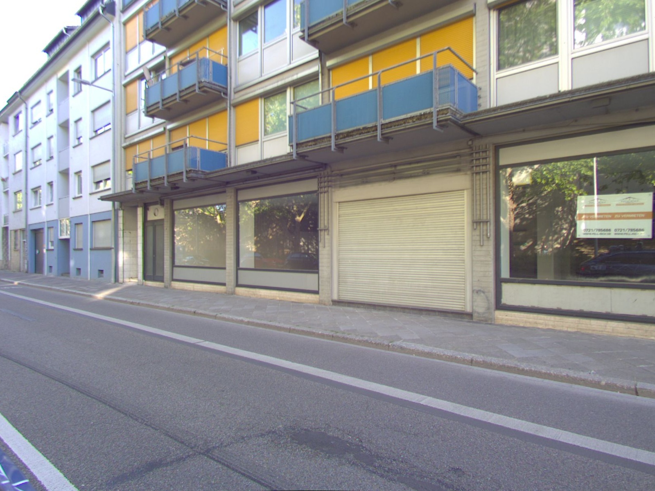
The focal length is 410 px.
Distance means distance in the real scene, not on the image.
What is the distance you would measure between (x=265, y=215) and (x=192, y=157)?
7.42m

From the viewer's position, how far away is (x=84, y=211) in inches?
830

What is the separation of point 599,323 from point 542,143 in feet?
10.3

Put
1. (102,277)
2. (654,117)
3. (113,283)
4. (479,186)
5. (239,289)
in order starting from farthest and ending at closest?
(102,277) > (113,283) > (239,289) > (479,186) > (654,117)

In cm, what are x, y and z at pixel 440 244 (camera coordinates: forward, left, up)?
(871, -237, 3)

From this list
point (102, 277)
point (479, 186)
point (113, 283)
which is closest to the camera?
point (479, 186)

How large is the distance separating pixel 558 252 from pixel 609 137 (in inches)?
236

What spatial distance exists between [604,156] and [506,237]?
2066 mm

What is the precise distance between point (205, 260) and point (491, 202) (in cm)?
1209

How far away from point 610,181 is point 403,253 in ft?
24.0

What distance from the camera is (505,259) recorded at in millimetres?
8106

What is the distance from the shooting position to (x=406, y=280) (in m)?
9.18

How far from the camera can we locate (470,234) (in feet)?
27.2

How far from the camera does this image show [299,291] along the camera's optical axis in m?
11.2

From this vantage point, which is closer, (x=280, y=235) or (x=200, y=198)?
(x=200, y=198)

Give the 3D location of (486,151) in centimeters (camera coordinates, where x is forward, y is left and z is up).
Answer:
(799, -306, 176)

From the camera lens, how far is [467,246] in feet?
27.4

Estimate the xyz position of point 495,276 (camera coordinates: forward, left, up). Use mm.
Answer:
(7919, -3198, -581)

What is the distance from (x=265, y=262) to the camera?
19.3 metres

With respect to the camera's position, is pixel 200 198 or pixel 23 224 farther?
pixel 23 224

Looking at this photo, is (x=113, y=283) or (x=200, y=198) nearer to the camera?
(x=200, y=198)

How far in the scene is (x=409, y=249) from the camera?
9.13 m

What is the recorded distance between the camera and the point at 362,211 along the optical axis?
9911 mm
